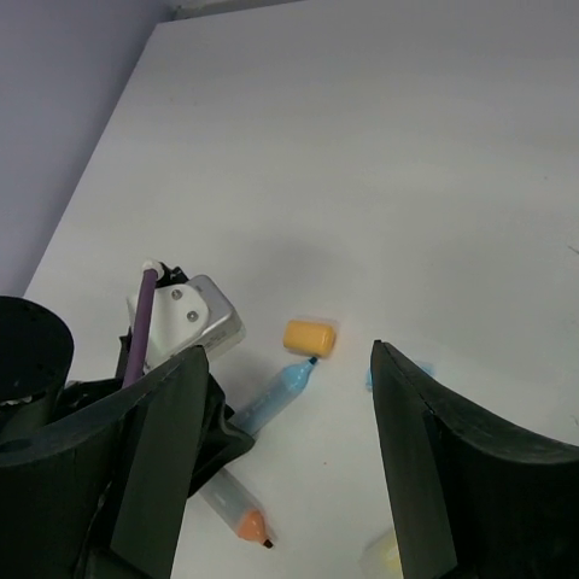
Right now, the light-blue marker near (x=291, y=380) is 23 cm from the gripper tips.
